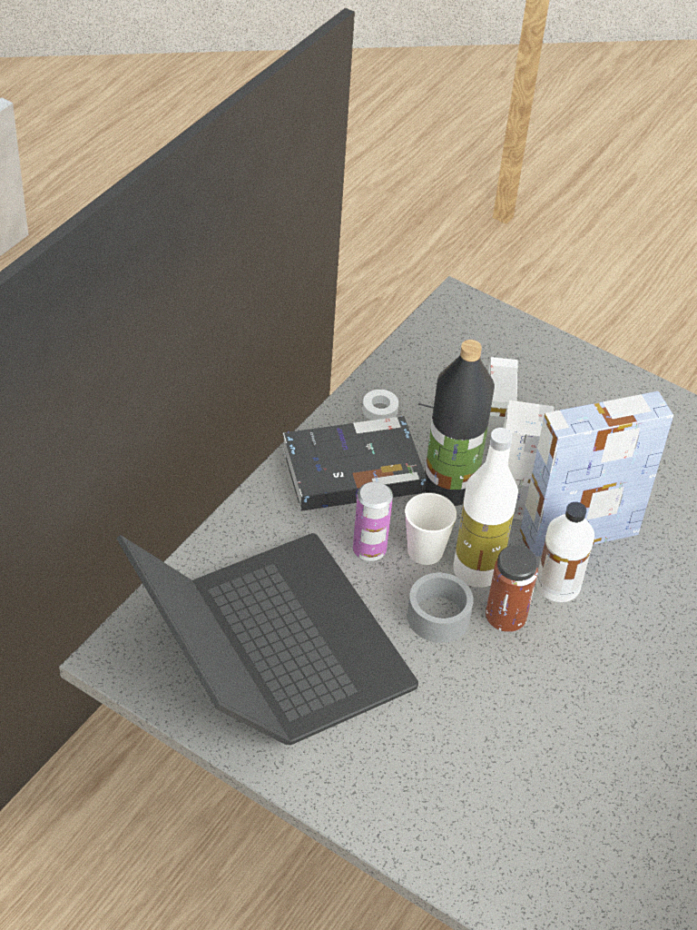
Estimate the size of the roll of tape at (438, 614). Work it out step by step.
Real span ≈ 10.7 cm
Edges: (433, 642), (446, 573)
Span in the image = √((446 − 433)² + (642 − 573)²) = 70 px
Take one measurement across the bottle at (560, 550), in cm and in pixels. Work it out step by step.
Real span ≈ 6.7 cm
Edges: (544, 546), (588, 557)
Span in the image = √((588 − 544)² + (557 − 546)²) = 45 px
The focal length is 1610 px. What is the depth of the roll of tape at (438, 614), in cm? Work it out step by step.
Depth = focal length × real span ÷ span in the image = 1610 × 10.7 ÷ 70 = 246.1 cm
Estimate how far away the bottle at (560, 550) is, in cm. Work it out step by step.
Depth = focal length × real span ÷ span in the image = 1610 × 6.7 ÷ 45 = 239.7 cm
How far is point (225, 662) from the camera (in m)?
2.262
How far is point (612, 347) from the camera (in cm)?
390.0
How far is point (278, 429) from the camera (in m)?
3.251
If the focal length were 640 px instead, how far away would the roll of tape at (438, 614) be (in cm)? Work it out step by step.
Depth = focal length × real span ÷ span in the image = 640 × 10.7 ÷ 70 = 97.8 cm
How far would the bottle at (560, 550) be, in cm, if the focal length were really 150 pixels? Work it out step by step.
Depth = focal length × real span ÷ span in the image = 150 × 6.7 ÷ 45 = 22.3 cm
